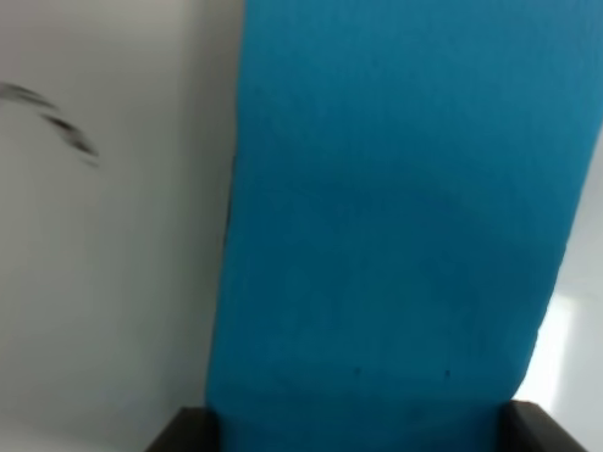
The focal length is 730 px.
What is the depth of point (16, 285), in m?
0.11
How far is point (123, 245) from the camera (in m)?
0.11
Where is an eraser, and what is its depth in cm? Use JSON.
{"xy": [419, 243], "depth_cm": 10.8}
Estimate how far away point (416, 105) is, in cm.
10.2
